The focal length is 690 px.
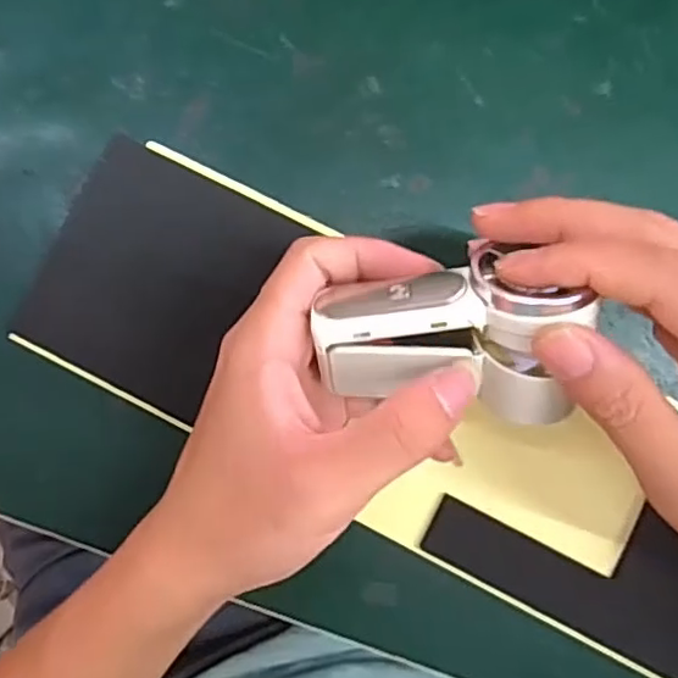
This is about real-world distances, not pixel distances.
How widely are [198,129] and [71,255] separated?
81mm

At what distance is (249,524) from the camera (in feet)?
0.756

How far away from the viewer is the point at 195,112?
0.996 feet

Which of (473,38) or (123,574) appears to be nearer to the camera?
(123,574)

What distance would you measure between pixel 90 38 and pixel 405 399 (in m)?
0.218

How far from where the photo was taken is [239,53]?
307 mm

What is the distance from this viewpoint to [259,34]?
308 mm

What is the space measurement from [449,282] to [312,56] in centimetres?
14.1

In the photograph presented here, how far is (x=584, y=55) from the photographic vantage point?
323mm

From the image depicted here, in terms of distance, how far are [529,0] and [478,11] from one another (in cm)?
2.4

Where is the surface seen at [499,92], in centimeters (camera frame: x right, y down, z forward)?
(7.3, -11.5, 32.0)

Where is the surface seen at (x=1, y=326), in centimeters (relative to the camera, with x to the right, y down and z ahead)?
(-15.2, -0.6, 29.6)

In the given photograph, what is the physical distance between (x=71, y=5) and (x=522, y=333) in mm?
246

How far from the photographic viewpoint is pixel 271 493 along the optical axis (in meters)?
0.226

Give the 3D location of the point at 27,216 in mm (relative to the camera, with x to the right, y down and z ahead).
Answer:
(-141, -55, 293)

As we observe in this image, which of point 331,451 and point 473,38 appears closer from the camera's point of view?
point 331,451

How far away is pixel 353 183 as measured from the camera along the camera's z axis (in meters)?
0.314

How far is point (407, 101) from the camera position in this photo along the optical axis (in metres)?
0.317

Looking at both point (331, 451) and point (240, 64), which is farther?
point (240, 64)

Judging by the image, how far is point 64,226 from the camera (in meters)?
0.294

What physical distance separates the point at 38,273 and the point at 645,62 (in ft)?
0.964
